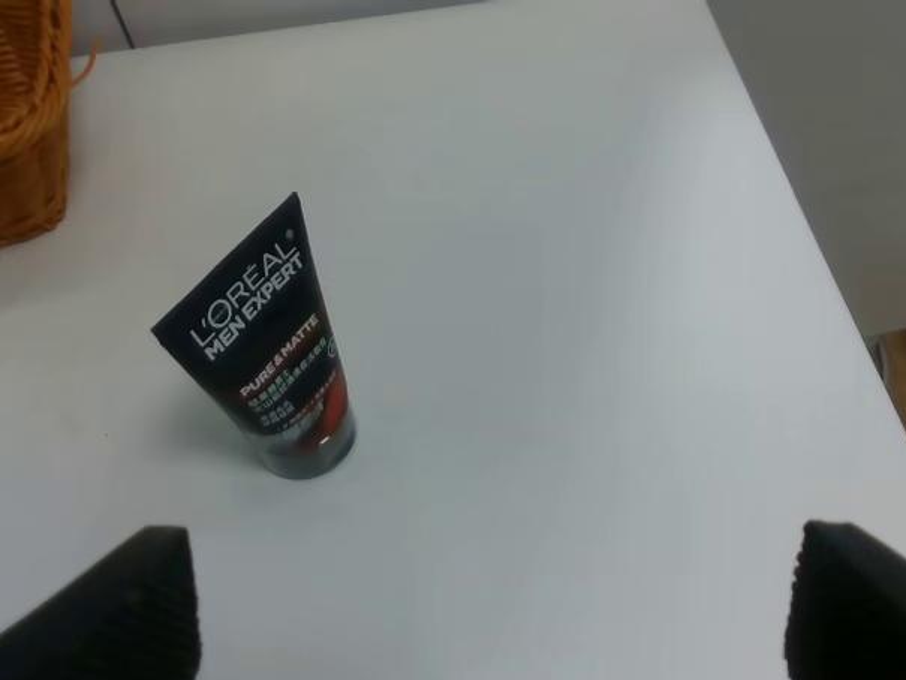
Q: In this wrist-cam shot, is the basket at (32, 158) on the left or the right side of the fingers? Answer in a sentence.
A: The answer is left.
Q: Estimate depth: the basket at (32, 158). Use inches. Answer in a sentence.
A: That's 18.7 inches.
